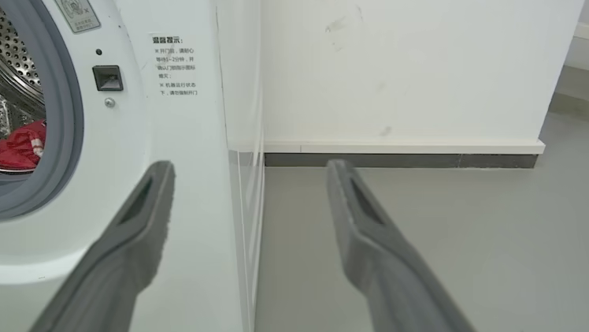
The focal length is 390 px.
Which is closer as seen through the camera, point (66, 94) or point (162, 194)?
point (162, 194)

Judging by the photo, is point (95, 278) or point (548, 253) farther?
point (548, 253)

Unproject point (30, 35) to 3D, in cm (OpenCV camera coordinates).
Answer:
(-21.2, -10.5, 28.4)

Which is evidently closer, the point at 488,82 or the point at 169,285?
the point at 169,285

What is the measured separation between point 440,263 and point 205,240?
56.0 centimetres

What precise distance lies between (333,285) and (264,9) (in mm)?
585

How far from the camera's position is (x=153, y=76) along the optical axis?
28.9 centimetres

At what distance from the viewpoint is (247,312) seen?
50.7cm

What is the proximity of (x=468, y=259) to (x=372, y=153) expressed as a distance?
33.8 centimetres

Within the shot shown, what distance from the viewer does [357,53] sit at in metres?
0.90

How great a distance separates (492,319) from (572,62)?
1.10 metres

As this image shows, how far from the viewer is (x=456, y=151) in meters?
1.02

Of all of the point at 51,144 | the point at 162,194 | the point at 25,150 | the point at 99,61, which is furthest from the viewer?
the point at 25,150

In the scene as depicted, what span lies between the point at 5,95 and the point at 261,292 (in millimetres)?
634

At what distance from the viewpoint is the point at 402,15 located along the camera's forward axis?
0.85 meters

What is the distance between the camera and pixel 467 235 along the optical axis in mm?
860

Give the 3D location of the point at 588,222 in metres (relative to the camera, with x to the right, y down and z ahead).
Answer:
(0.620, 0.119, 0.900)

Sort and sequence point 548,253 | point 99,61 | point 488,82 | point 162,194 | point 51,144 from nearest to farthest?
point 162,194 → point 99,61 → point 51,144 → point 548,253 → point 488,82

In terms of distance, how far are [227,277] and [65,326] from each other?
1.220 ft

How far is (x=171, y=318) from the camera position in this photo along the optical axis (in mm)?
463

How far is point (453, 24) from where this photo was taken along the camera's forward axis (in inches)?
34.02

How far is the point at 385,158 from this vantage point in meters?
1.04

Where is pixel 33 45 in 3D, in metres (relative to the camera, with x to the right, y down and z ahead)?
(-0.212, -0.098, 0.288)
